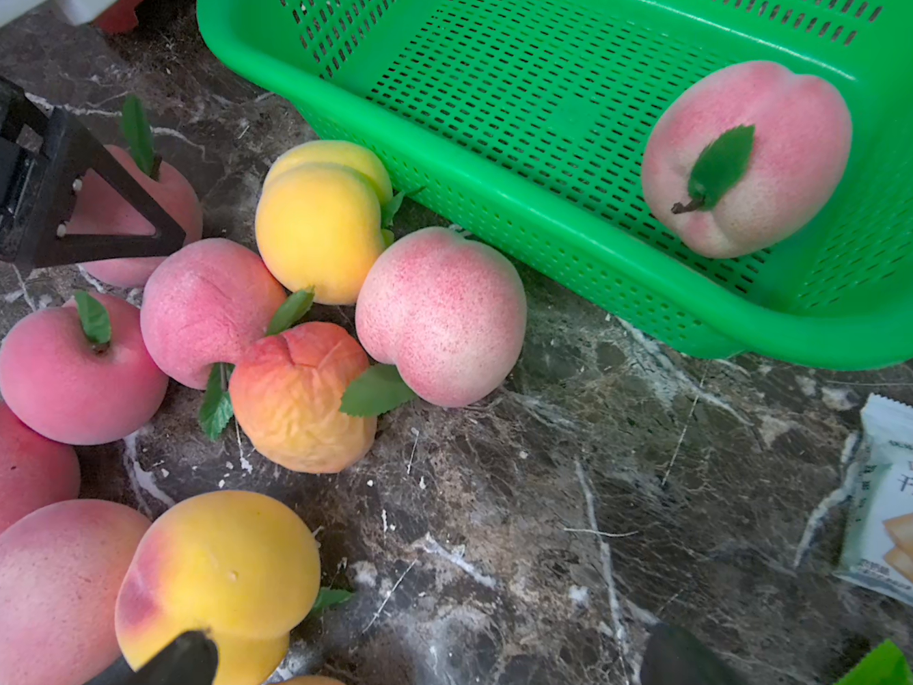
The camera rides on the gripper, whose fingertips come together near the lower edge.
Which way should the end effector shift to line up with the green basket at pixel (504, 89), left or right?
right
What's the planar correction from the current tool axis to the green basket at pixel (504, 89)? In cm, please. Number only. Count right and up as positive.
(4.7, 11.8)
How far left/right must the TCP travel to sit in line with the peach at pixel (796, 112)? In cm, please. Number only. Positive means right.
14.9
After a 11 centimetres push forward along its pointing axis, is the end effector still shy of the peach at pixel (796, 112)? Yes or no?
yes
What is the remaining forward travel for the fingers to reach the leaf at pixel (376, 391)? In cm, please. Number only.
13.0
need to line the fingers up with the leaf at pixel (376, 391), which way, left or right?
left
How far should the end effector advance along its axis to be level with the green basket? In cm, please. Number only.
30.1
